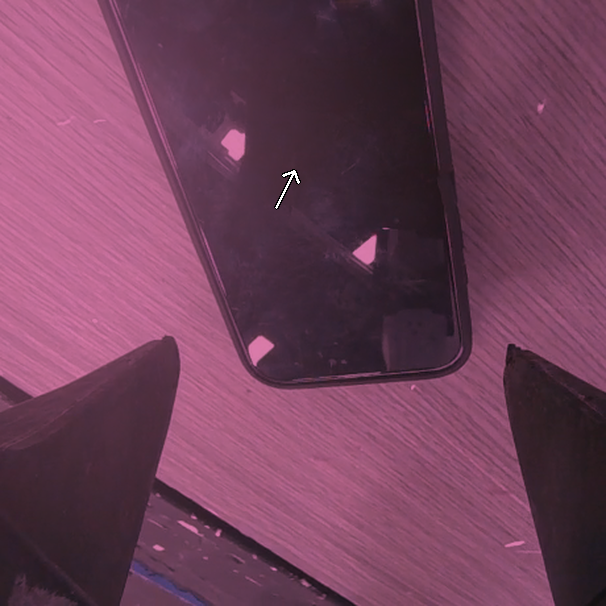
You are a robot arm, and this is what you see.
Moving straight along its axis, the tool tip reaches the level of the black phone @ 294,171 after 3.6 centimeters.
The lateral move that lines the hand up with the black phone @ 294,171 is 1.1 centimeters to the left.
